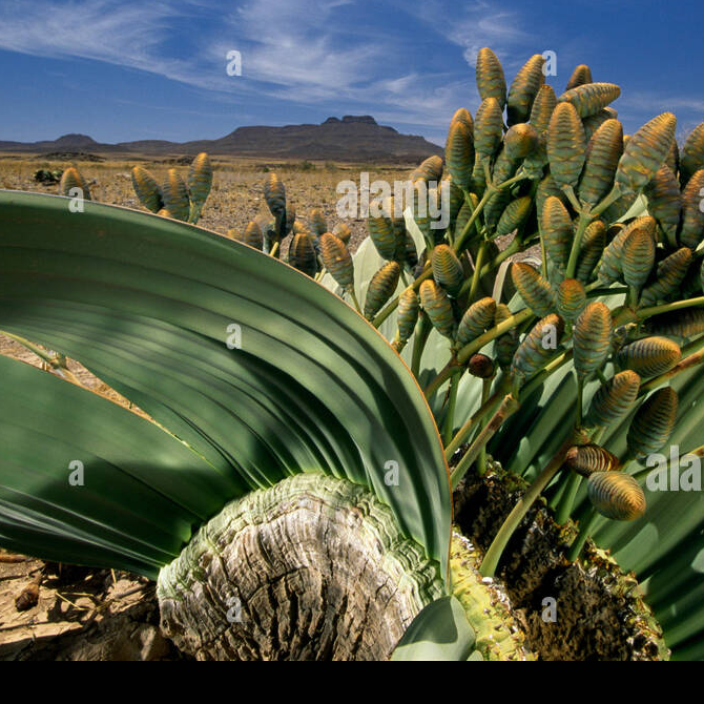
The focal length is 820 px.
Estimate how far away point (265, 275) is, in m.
0.420
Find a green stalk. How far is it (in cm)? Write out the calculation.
Position in the image: (521, 511)
Endpoints: (479, 574), (572, 435)
Apparent span = √((572 - 479)² + (574 - 435)²) = 167 px
Physical span ≈ 10.4 cm
Distance = focal length × physical span / apparent span = 820 × 10.4 / 167 = 51.1 cm
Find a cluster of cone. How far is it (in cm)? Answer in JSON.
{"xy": [625, 267], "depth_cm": 45.7}
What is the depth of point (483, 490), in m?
0.662
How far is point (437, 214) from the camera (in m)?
0.590
